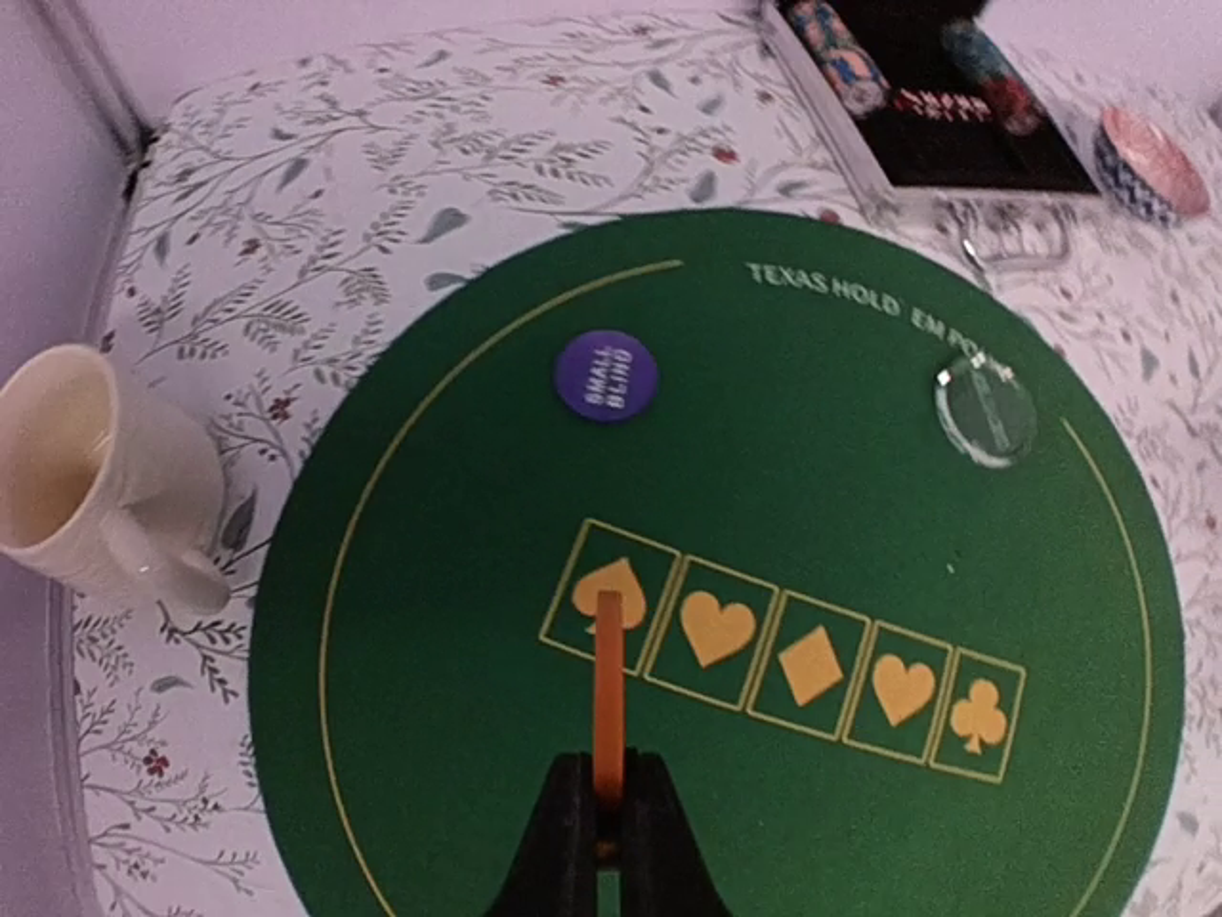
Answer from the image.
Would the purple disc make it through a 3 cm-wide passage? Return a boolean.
false
